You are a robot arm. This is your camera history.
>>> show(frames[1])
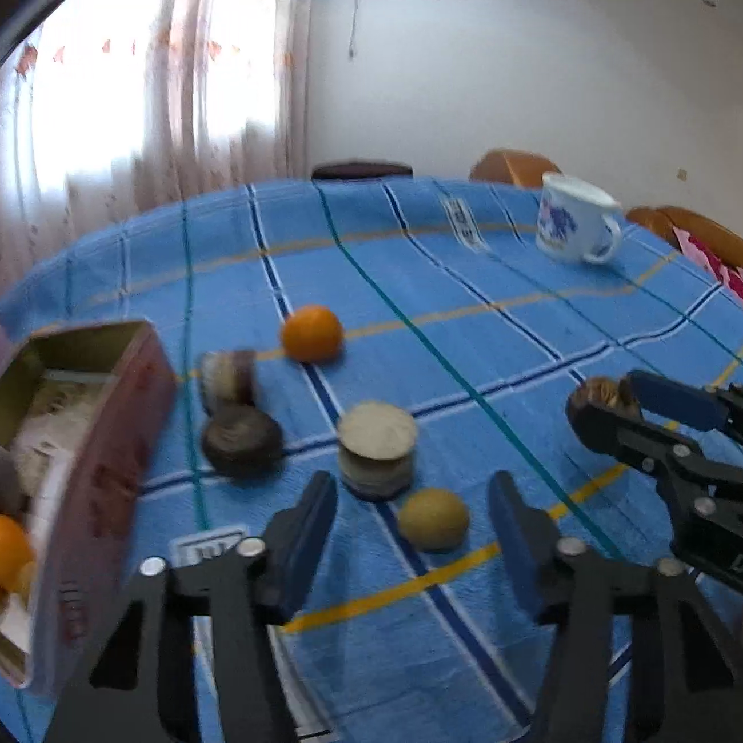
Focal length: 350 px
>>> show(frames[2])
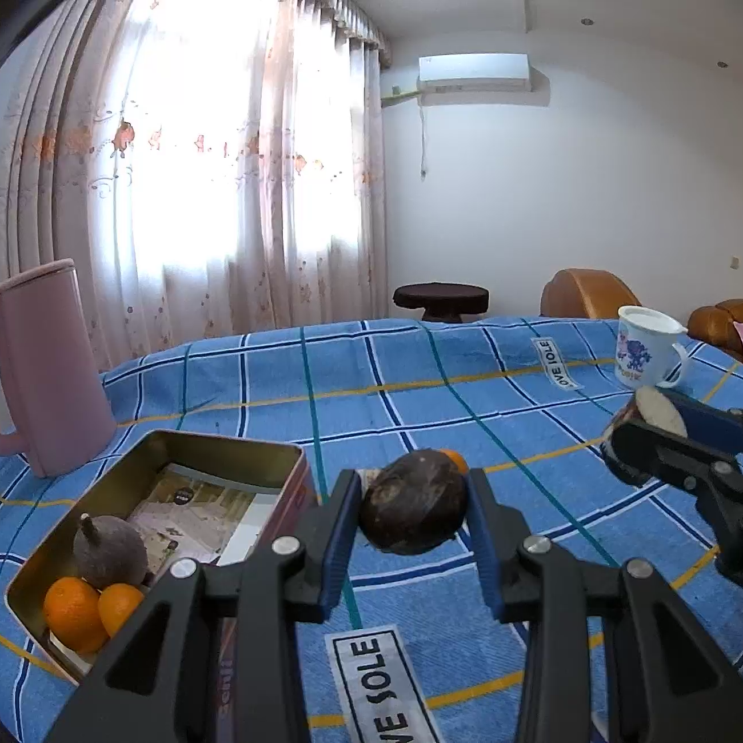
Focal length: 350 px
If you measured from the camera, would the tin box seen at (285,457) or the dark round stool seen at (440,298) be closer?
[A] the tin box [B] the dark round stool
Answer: A
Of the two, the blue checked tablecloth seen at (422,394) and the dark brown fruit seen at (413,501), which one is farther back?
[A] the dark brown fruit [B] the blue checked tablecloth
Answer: B
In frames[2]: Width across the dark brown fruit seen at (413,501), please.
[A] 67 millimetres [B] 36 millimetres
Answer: B
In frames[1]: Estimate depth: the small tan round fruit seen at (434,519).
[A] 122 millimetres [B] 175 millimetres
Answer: A
